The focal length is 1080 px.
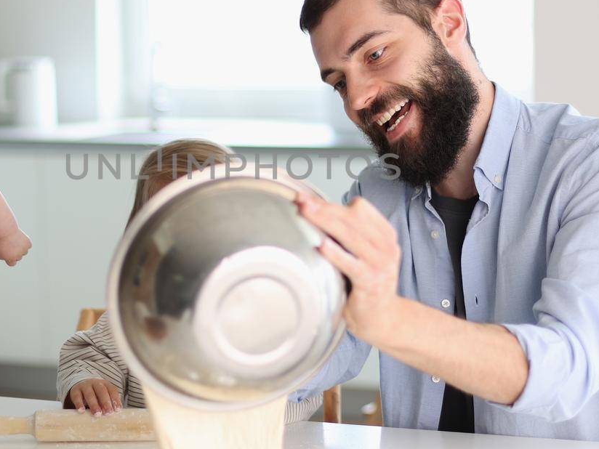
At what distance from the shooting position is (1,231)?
1.53m

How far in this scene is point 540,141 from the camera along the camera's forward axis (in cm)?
149

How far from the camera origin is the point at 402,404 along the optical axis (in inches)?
60.8

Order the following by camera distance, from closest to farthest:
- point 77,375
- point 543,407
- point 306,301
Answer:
1. point 306,301
2. point 543,407
3. point 77,375

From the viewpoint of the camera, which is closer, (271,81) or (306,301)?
(306,301)

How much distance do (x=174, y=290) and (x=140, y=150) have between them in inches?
92.7

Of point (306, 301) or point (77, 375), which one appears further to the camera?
point (77, 375)

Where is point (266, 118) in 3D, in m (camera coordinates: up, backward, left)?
(0.37, -3.79, 0.12)

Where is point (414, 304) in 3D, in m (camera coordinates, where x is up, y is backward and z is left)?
(-0.08, -1.08, -0.11)

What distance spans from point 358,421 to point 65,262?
103 cm

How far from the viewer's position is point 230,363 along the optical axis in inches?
36.8

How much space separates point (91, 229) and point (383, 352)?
2.33 meters

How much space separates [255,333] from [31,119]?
9.39 ft

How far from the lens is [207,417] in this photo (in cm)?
106

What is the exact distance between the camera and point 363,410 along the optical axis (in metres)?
2.52

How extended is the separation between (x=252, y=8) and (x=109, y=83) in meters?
0.58

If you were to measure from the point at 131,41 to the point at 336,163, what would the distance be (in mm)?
1157

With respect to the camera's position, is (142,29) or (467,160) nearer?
(467,160)

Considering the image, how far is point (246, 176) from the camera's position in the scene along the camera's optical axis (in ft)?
3.14

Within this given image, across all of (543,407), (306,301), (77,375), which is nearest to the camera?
(306,301)

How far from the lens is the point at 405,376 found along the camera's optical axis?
5.02ft

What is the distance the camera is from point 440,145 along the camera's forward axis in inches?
58.3

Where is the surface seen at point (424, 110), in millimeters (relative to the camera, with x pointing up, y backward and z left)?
(155, -1475, -170)
